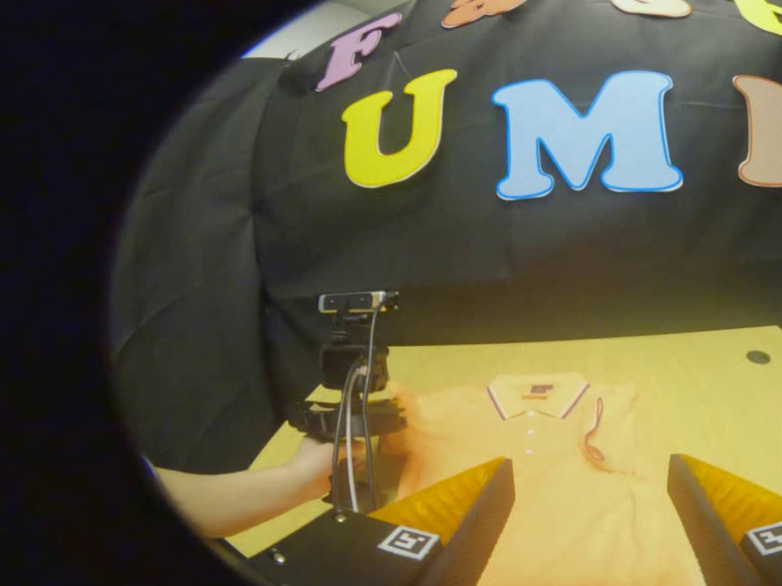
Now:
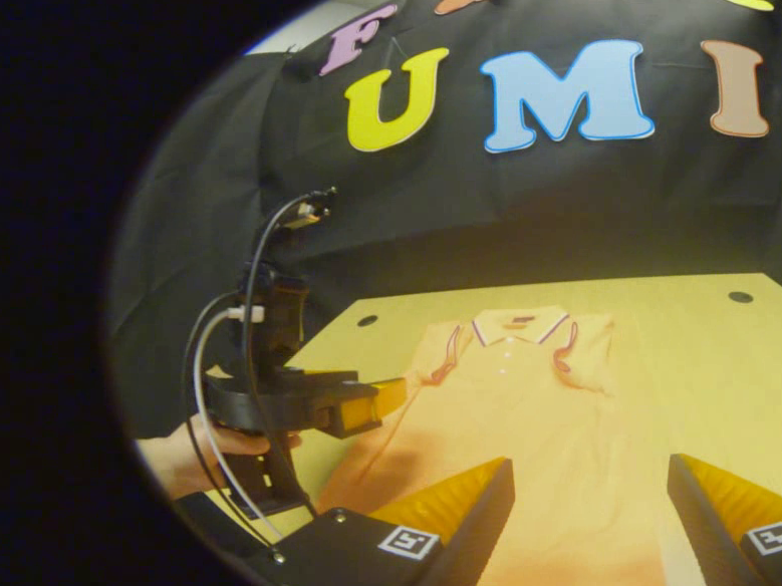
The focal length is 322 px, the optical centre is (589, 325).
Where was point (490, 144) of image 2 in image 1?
[503, 190]
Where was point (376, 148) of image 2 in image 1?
[376, 184]
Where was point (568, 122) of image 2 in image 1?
[590, 169]
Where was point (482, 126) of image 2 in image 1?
[494, 168]
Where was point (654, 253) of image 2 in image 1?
[671, 310]
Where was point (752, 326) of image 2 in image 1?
[769, 388]
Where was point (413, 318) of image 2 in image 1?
[418, 380]
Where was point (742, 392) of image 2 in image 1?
[766, 468]
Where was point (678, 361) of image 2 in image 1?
[704, 437]
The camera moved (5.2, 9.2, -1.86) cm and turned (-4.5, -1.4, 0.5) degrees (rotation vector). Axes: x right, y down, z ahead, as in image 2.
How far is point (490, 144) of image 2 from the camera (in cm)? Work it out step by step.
Match in image 1: (503, 190)
Lens distortion: too large to triangulate
Estimated depth ≈ 54.8 cm
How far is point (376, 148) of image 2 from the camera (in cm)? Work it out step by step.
Match in image 1: (376, 184)
Lens distortion: too large to triangulate
Estimated depth ≈ 50.3 cm
